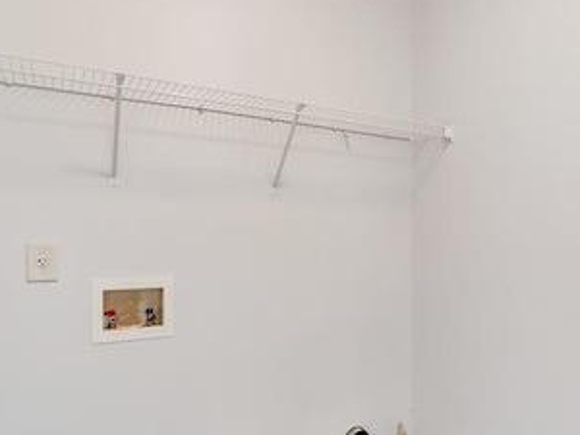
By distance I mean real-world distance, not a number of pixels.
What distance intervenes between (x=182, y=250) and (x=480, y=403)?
1.29 m

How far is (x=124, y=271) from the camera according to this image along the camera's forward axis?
1.95m

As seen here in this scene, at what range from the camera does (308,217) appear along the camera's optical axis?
2.21m

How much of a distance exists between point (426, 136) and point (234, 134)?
2.77 feet

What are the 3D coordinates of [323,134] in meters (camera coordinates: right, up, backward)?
(0.17, 0.35, -2.24)

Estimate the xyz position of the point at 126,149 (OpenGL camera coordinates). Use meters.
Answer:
(-0.53, 0.23, -1.97)

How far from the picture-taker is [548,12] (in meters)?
1.64

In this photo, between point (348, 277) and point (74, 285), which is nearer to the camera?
point (74, 285)

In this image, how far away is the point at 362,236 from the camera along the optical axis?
2299 mm

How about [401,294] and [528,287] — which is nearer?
[528,287]

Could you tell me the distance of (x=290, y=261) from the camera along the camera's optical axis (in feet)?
7.14

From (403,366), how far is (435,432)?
33 centimetres

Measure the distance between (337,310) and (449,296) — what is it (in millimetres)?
492

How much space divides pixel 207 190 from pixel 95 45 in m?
0.60

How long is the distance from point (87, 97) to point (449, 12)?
57.2 inches

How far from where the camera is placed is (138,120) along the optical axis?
199cm

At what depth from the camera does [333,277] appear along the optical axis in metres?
2.25

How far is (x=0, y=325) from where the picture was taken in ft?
5.98

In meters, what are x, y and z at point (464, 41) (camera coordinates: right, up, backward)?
(0.74, 0.74, -2.06)

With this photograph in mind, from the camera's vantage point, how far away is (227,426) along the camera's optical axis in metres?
2.07

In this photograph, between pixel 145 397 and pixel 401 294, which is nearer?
pixel 145 397
